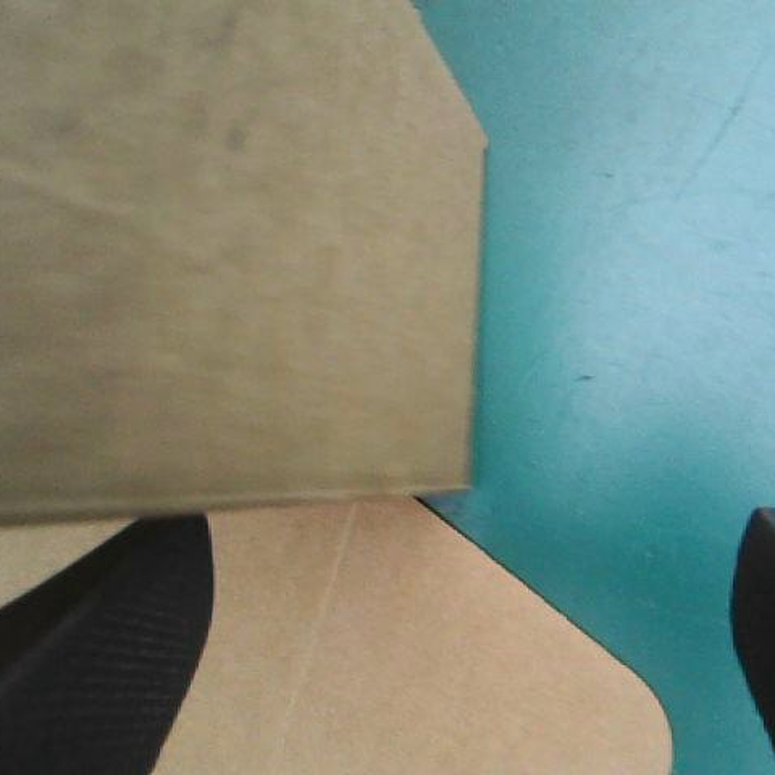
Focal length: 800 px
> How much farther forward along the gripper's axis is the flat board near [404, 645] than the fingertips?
7.0 cm or so.
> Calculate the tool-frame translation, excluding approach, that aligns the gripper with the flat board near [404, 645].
The gripper should go 1.8 cm left and 7.7 cm down.
